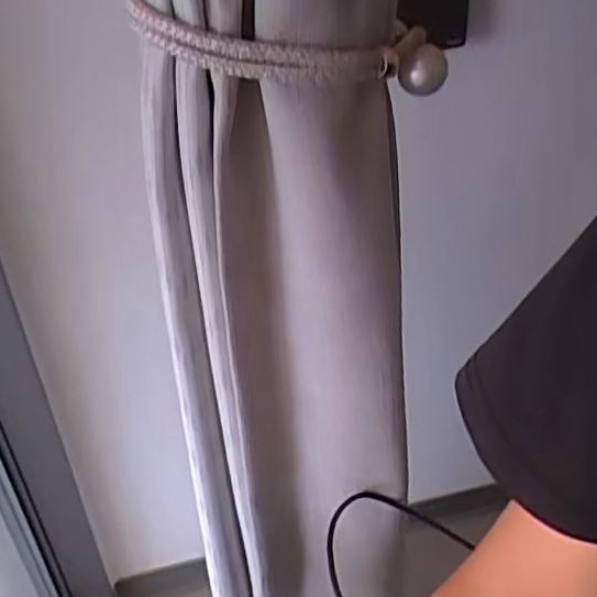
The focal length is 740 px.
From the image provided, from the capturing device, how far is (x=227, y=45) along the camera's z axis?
43.0 cm

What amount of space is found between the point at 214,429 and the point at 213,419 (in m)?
0.013

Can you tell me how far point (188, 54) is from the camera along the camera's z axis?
1.429 feet

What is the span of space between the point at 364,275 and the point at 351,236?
0.037 m

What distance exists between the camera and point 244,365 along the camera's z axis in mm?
575

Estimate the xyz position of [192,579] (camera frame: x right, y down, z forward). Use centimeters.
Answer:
(-17.0, 45.2, 116.3)

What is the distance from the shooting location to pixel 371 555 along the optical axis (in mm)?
747

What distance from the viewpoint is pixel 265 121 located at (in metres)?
0.457

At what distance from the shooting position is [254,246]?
515 mm

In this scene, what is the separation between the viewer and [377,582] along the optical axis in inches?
30.09

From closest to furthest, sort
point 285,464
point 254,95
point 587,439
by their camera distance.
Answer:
point 587,439 → point 254,95 → point 285,464

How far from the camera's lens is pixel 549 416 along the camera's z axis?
29.1 centimetres

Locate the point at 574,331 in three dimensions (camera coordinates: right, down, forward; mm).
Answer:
(105, 13, 286)

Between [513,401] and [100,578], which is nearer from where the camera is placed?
[513,401]

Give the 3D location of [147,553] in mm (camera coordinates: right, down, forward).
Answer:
(-231, 391, 1108)

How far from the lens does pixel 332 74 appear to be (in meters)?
0.446

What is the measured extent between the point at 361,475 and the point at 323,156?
0.298 metres

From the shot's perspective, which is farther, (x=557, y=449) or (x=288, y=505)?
(x=288, y=505)

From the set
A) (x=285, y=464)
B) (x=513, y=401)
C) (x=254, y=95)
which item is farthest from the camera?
(x=285, y=464)

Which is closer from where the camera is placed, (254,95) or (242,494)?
(254,95)

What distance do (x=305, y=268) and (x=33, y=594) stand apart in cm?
76.9

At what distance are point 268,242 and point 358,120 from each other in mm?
101

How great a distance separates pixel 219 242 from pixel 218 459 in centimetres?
23.8
